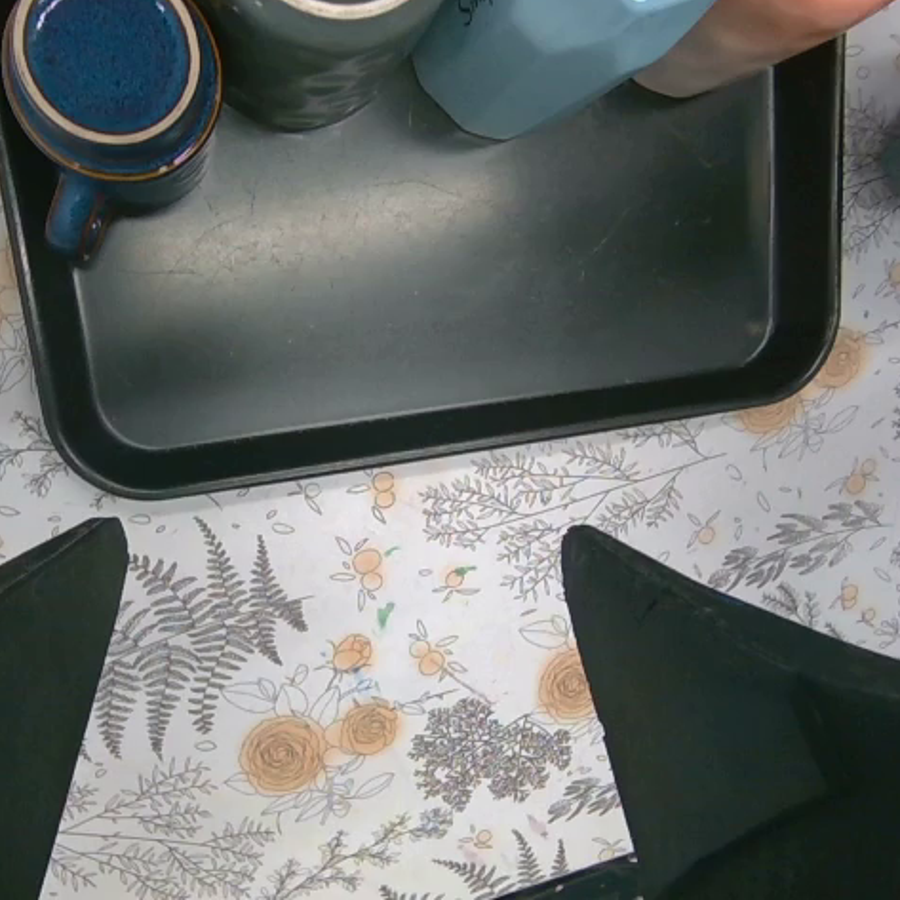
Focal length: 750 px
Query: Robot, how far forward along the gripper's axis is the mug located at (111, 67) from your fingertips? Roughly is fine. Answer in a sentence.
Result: The gripper's remaining advance to be level with the mug located at (111, 67) is 13 cm.
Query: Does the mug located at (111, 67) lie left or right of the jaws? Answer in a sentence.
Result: From the hand's current position, the mug located at (111, 67) is to the left.
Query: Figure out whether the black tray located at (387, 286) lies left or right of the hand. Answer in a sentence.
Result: To center on the black tray, the arm must translate right.
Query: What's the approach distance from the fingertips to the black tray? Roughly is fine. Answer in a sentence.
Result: The approach depth from the fingertips to the black tray is about 17 cm.
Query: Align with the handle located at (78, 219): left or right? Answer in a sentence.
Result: Relative to the gripper, the handle located at (78, 219) is on the left.
